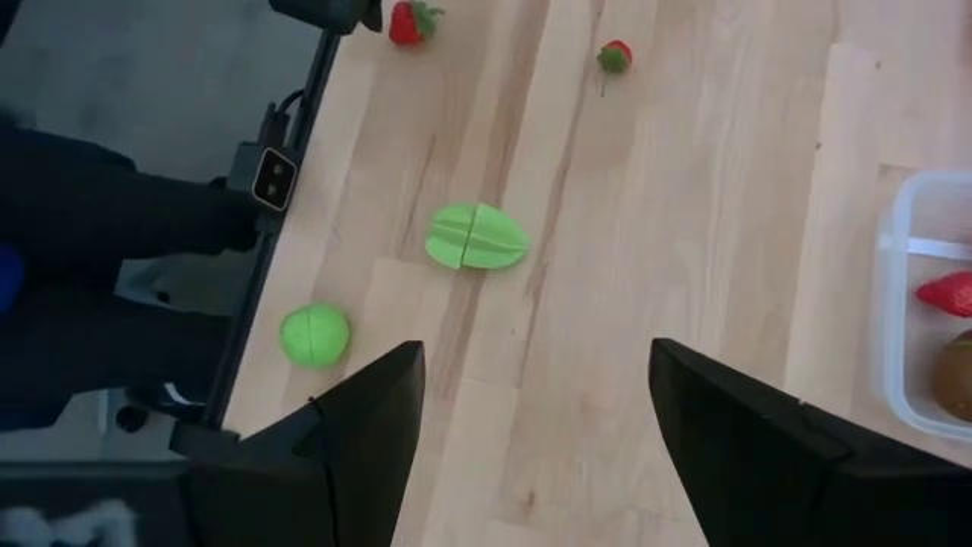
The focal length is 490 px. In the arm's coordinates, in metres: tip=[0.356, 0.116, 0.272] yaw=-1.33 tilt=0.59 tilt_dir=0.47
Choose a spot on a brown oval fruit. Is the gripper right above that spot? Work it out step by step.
Brown oval fruit: at (953, 363)
Where the gripper would land: (552, 378)
Offset right in the picture ≈ 0.260 m
Offset up in the picture ≈ 0.009 m
Picture right, in the arm's axes = (cos(yaw), sin(yaw)) = (cos(-1.33), sin(-1.33)) = (0.238, -0.971)
Picture up, in the arm's axes = (-sin(yaw), cos(yaw)) = (0.971, 0.238)
Move = offset right × picture right + offset up × picture up = 0.260 × (0.238, -0.971) + 0.009 × (0.971, 0.238) = (0.071, -0.250) m
Goal = tip + move = (0.356, 0.116) + (0.071, -0.250) = (0.427, -0.134) m
Distance to move = √(0.071² + (-0.250)²) = 0.260 m
Lined up (within 0.02 m)? 0.260 ≥ 0.02, so no
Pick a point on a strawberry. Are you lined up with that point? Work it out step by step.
Strawberry: at (416, 22)
Where the gripper would land: (552, 378)
Offset right in the picture ≈ -0.107 m
Offset up in the picture ≈ 0.296 m
Picture right, in the arm's axes = (cos(yaw), sin(yaw)) = (cos(-1.33), sin(-1.33)) = (0.238, -0.971)
Picture up, in the arm's axes = (-sin(yaw), cos(yaw)) = (0.971, 0.238)
Move = offset right × picture right + offset up × picture up = -0.107 × (0.238, -0.971) + 0.296 × (0.971, 0.238) = (0.262, 0.174) m
Goal = tip + move = (0.356, 0.116) + (0.262, 0.174) = (0.618, 0.290) m
Distance to move = √(0.262² + 0.174²) = 0.315 m
Lined up (within 0.02 m)? 0.315 ≥ 0.02, so no
